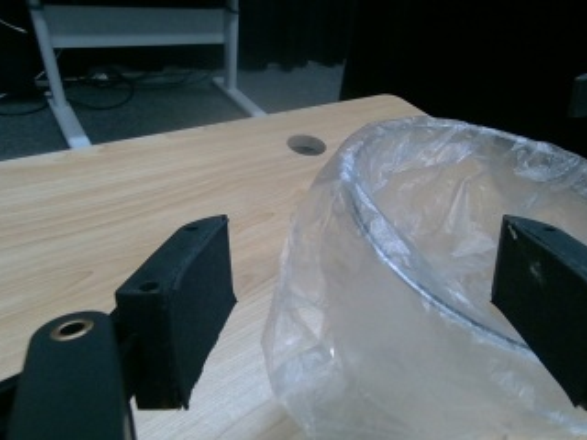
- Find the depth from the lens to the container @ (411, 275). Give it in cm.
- Maybe 12.6 cm.
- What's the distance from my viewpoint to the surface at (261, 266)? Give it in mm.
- The surface at (261, 266) sits about 342 mm away.
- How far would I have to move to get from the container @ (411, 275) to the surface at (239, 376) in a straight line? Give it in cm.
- I get 18.1 cm.
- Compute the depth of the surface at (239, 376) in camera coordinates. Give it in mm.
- Approximately 267 mm.
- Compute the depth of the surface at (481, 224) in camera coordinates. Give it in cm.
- The surface at (481, 224) sits about 23.8 cm away.
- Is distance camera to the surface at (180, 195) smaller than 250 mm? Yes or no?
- no
